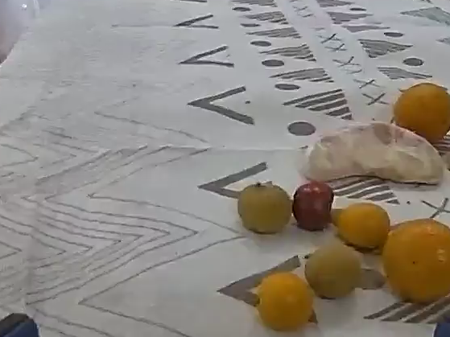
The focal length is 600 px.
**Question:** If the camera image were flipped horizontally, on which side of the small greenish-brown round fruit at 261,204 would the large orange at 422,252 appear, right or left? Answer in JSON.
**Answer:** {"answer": "left"}

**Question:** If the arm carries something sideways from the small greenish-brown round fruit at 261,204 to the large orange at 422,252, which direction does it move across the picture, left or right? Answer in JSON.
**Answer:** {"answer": "right"}

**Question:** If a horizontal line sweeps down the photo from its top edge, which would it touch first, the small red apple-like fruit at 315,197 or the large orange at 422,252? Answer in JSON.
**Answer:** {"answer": "the small red apple-like fruit"}

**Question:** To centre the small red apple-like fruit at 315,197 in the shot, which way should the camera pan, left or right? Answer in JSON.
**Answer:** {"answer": "right"}

